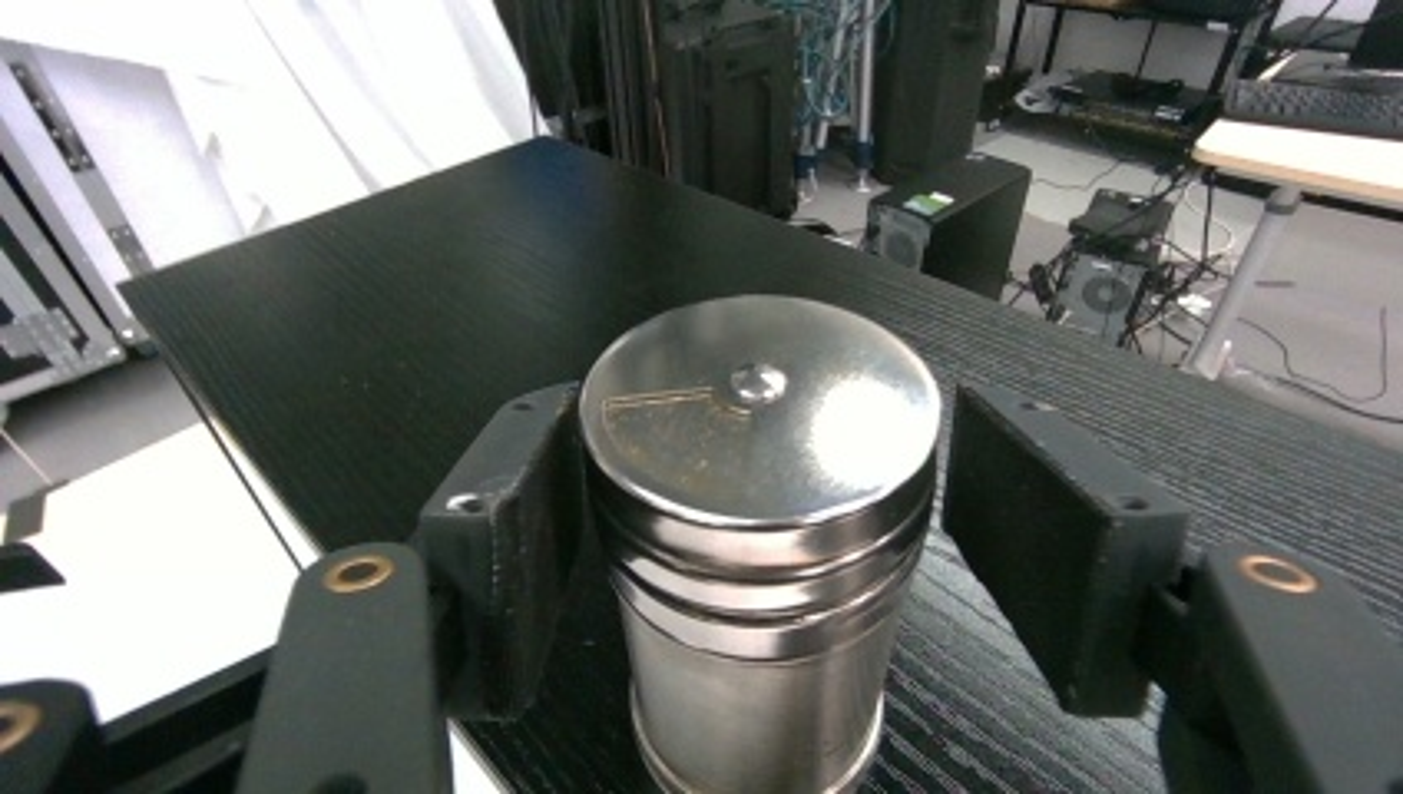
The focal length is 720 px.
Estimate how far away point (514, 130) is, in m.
1.895
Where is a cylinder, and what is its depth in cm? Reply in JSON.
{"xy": [762, 405], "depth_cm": 7.7}
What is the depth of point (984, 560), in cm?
9.3
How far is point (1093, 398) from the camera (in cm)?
20.2
